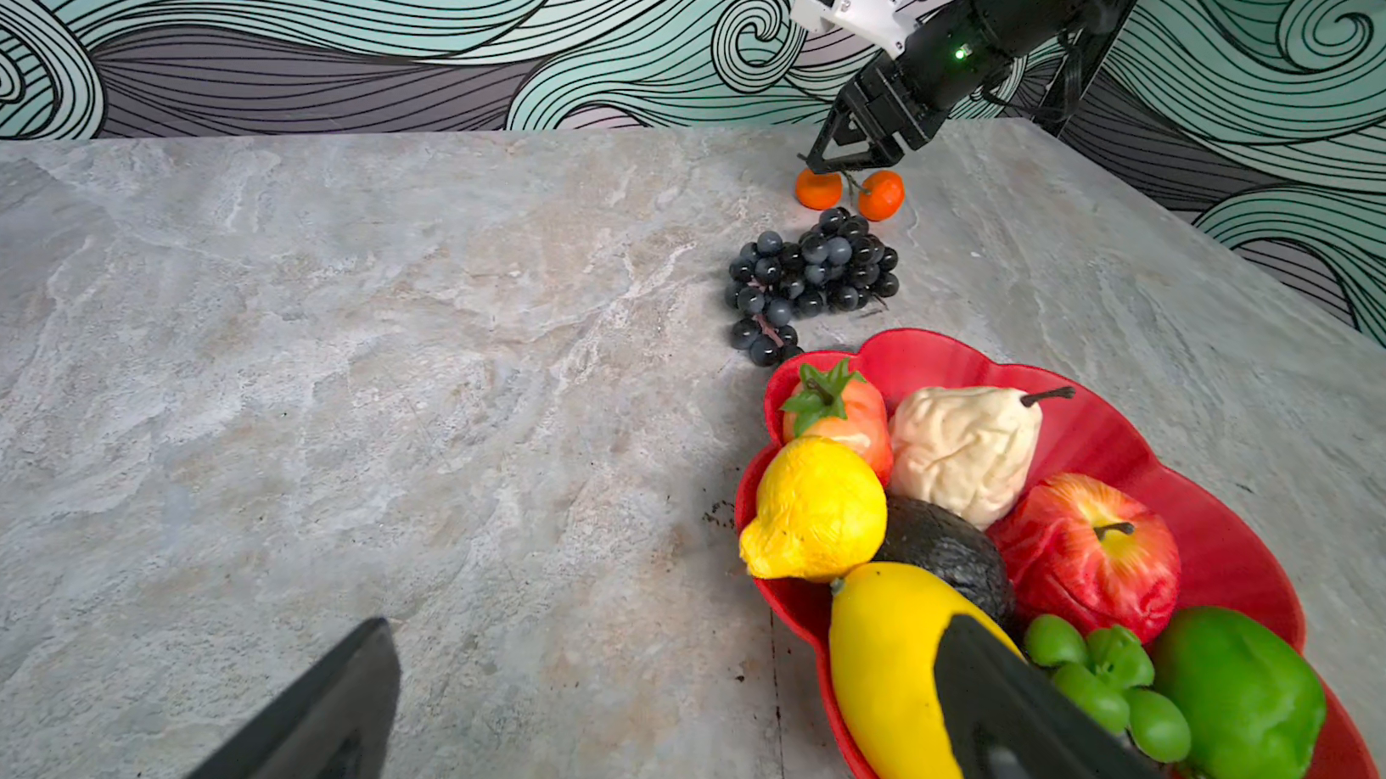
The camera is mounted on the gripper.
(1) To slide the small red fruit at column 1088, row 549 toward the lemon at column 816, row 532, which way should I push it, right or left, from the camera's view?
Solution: left
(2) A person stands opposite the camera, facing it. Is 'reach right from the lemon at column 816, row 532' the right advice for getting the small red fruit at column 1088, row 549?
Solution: no
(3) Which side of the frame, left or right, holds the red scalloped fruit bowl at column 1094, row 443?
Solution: right
